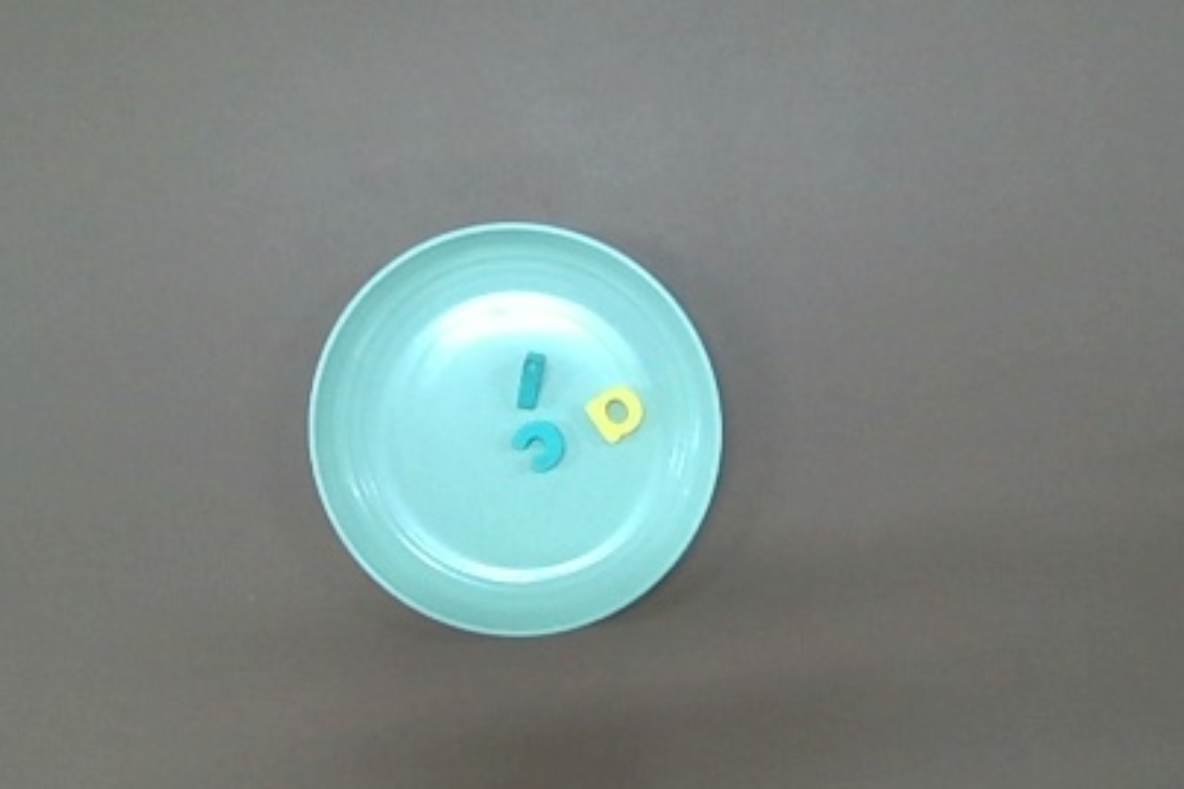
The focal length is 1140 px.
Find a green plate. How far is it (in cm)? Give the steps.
Location: (513, 489)
Edge pixels: (515, 223), (515, 635)
Size in pixels = 635 - 223 = 412 px
Physical size ≈ 19.9 cm
Depth = focal length · physical size / size in pixels = 1140 · 19.9 / 412 = 55.1 cm
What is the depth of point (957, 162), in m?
0.545
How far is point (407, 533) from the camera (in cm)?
56.4
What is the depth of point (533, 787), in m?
0.592
